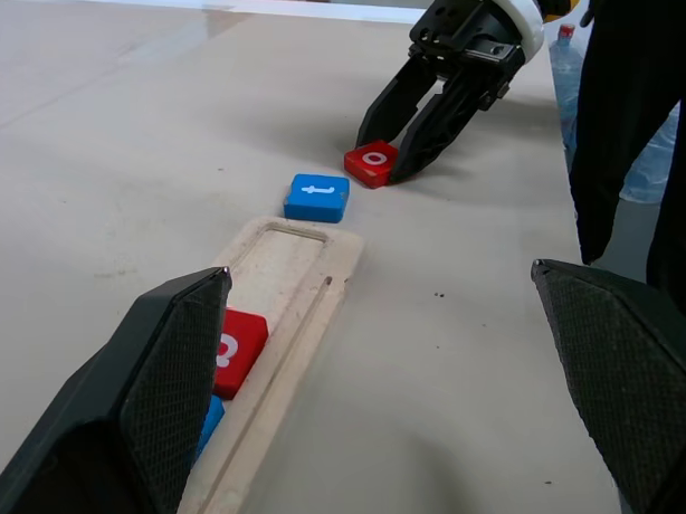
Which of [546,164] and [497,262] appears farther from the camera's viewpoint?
[546,164]

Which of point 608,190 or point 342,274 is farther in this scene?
point 608,190

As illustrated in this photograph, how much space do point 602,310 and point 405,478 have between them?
84mm

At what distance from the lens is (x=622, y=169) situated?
854 mm

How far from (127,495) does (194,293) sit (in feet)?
0.112

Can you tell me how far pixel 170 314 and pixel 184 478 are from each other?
1.13 inches

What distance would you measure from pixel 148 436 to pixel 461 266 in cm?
16.5

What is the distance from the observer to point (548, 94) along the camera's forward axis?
36.8cm

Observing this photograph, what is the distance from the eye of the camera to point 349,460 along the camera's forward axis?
13.6 centimetres

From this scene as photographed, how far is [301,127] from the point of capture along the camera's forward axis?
310 mm

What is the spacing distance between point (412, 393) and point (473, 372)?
0.96 inches

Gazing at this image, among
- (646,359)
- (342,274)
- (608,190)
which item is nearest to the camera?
(646,359)

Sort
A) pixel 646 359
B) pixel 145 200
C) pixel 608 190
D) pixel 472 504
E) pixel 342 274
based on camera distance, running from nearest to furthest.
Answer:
1. pixel 646 359
2. pixel 472 504
3. pixel 342 274
4. pixel 145 200
5. pixel 608 190

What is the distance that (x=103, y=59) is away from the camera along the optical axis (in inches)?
16.91

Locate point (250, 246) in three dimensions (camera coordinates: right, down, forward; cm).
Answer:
(-4.4, -0.5, 21.2)

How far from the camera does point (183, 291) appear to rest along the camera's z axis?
0.080m

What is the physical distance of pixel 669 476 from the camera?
0.061m

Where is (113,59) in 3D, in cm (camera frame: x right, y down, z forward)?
(-22.5, -19.4, 43.0)

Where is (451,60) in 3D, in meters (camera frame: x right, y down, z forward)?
(0.061, -0.110, 0.246)

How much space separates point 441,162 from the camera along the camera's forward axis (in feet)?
0.906

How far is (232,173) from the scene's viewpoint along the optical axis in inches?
10.44

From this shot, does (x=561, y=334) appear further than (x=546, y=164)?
No

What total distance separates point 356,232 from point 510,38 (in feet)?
0.466
